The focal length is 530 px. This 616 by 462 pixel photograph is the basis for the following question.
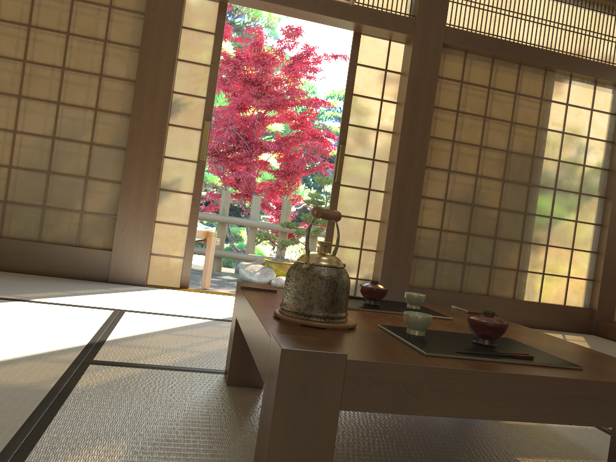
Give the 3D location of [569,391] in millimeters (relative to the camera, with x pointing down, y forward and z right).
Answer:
(339, 1127, 552)

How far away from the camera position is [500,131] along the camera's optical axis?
4550 millimetres

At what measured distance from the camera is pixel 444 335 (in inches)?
55.2

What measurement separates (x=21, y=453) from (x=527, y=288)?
4.31 meters

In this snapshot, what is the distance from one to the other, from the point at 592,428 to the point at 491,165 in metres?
2.95

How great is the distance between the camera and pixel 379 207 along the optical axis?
4.46 m

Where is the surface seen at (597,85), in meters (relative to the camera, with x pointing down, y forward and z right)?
(-1.30, 4.74, 2.57)

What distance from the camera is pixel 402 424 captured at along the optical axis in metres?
1.70

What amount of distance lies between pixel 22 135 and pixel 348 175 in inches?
96.1

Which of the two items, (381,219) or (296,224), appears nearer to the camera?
(381,219)

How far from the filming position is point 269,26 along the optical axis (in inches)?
409

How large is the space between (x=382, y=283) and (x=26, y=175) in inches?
108

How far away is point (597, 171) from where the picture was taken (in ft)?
15.6

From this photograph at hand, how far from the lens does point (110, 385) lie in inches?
66.2

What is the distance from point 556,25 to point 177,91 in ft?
10.8

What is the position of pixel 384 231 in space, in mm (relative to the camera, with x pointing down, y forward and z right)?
(7, 4311, 620)

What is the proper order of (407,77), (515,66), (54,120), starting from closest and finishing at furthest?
(54,120)
(407,77)
(515,66)

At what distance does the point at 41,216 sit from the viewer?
3.81 metres

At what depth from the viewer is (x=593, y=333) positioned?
15.5 ft

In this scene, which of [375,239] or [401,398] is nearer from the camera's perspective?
[401,398]

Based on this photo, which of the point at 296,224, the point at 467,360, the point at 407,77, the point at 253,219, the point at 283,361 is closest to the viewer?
the point at 283,361

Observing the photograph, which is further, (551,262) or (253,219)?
(253,219)

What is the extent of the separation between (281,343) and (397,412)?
10.5 inches
